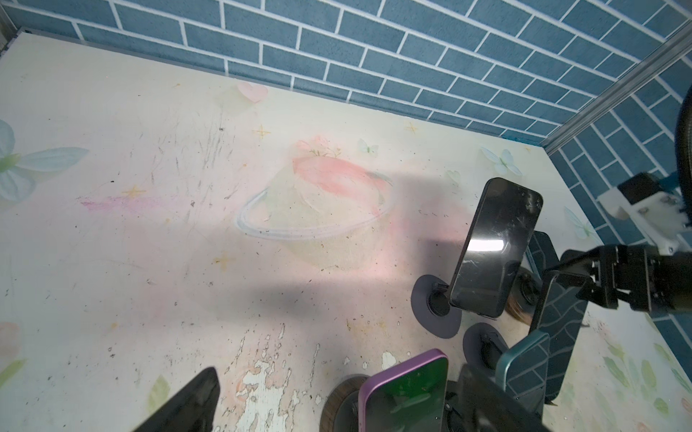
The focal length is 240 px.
Prompt: Suppose scene points in front of the lens get negative z values. Which object's z is the maximum of the two, the black phone at (505, 218) or the purple-edged phone at (400, 395)?
Response: The purple-edged phone.

Prompt: To make the black phone at (505, 218) as far from the camera as the purple-edged phone at (400, 395), which way would the black phone at (505, 218) need to move, away from the camera or toward the camera?
Response: Toward the camera.

Prompt: Would sliding the black phone at (505, 218) a little rightward in the image bring it nearer to the purple-edged phone at (400, 395)?
Response: No.

Prompt: If things can only be pushed leftward in the camera's view, which of the black phone at (505, 218) or the purple-edged phone at (400, 395) should be pushed to widen the gap between them?
Response: The purple-edged phone.

